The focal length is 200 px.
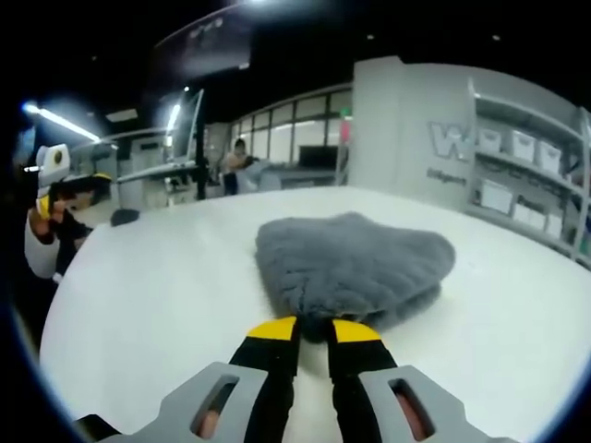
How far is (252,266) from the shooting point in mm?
241

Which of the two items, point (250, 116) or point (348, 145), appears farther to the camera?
point (250, 116)

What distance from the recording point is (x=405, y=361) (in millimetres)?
113

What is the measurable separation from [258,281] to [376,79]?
9.910ft

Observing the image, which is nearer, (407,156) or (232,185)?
(407,156)

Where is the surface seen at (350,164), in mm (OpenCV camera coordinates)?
(615, -938, 2672)

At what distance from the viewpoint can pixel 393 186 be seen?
2.418m

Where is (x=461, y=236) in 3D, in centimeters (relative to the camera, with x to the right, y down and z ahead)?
(39.4, 1.8, 39.1)

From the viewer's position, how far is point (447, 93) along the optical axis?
1554 millimetres

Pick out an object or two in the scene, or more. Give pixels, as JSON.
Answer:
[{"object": "grey towel", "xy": [355, 266]}, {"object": "person", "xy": [238, 159]}]

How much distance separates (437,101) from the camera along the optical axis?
170.1 cm

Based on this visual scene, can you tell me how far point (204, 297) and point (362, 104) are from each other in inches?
116.52

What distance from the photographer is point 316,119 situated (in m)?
3.704

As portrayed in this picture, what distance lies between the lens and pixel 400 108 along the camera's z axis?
2.054 meters

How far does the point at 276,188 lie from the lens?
2.180 metres

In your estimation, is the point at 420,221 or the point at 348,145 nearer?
the point at 420,221

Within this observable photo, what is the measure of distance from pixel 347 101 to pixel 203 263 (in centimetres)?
386.9

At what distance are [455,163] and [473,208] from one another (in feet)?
2.558
